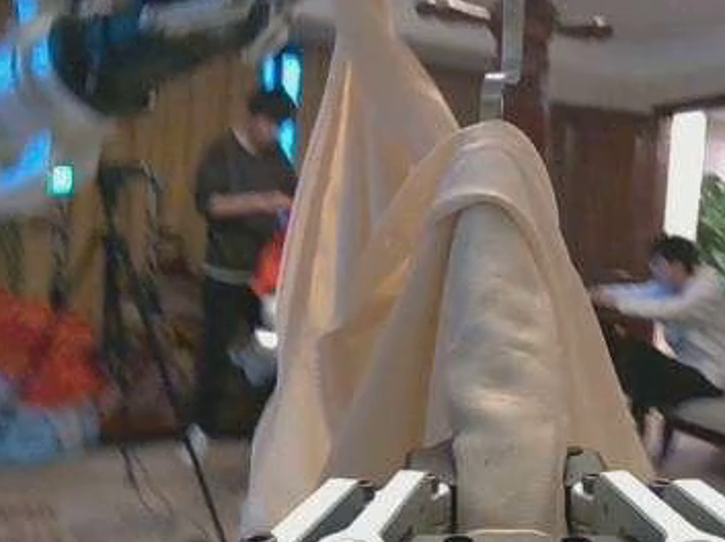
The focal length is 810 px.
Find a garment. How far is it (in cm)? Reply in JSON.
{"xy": [695, 317], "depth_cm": 390.2}
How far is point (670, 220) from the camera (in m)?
5.342
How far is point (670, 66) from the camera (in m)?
5.389
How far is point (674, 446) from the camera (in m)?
4.556
